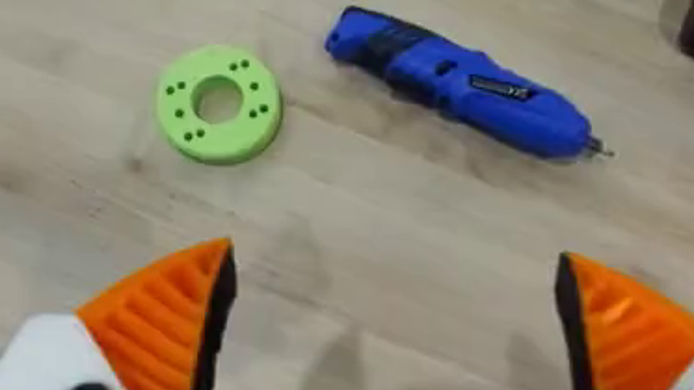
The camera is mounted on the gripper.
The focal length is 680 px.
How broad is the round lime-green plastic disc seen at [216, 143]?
0.09 meters

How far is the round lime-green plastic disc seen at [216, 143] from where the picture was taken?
0.49 meters

